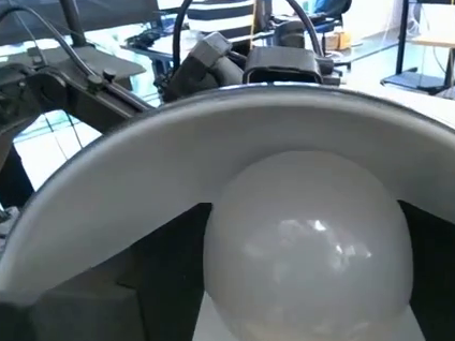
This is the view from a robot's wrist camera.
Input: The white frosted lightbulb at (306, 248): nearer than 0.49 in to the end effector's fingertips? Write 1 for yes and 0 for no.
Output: 0
